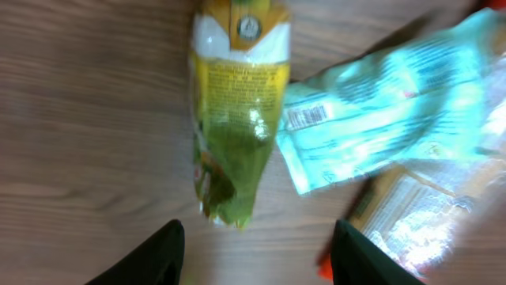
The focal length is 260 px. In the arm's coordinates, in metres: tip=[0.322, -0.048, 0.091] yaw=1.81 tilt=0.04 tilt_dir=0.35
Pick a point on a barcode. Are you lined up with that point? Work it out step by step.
Barcode: at (304, 118)
Spot straight below the gripper: (252, 164)
Gap right in the image ≈ 0.032 m
Gap up in the image ≈ 0.011 m
Image right, in the arm's axes = (cos(yaw), sin(yaw)) = (cos(1.81), sin(1.81)) = (-0.237, 0.972)
Image up, in the arm's axes = (-sin(yaw), cos(yaw)) = (-0.972, -0.237)
Move = gap right × image right + gap up × image up = 0.032 × (-0.237, 0.972) + 0.011 × (-0.972, -0.237) = (-0.018, 0.028) m
New position = tip + move = (0.322, -0.048) + (-0.018, 0.028) = (0.304, -0.020) m
Distance to move = √((-0.018)² + 0.028²) = 0.033 m
Lined up (within 0.02 m)? 0.033 ≥ 0.02, so no
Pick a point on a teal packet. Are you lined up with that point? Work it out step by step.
Teal packet: at (390, 108)
Spot straight below the gripper: (252, 164)
Gap right in the image ≈ 0.080 m
Gap up in the image ≈ 0.022 m
Image right, in the arm's axes = (cos(yaw), sin(yaw)) = (cos(1.81), sin(1.81)) = (-0.237, 0.972)
Image up, in the arm's axes = (-sin(yaw), cos(yaw)) = (-0.972, -0.237)
Move = gap right × image right + gap up × image up = 0.080 × (-0.237, 0.972) + 0.022 × (-0.972, -0.237) = (-0.040, 0.073) m
New position = tip + move = (0.322, -0.048) + (-0.040, 0.073) = (0.282, 0.025) m
Distance to move = √((-0.040)² + 0.073²) = 0.083 m
Lined up (within 0.02 m)? 0.083 ≥ 0.02, so no
